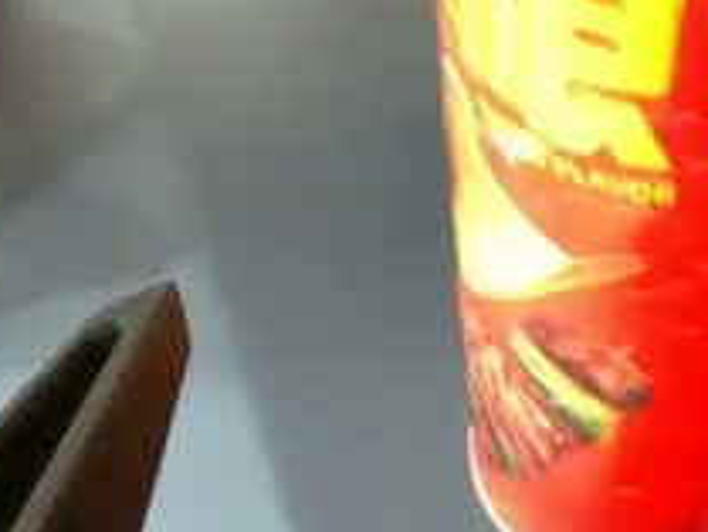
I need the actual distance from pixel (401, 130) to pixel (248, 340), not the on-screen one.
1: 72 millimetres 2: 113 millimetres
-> 1
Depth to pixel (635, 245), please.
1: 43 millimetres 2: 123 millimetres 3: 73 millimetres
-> 2
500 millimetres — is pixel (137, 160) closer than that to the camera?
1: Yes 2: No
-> 1
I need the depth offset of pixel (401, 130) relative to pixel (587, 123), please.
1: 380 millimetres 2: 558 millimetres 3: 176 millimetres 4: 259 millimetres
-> 3
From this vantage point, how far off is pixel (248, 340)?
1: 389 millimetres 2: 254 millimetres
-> 2
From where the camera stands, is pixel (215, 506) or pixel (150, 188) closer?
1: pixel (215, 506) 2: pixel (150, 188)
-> 1
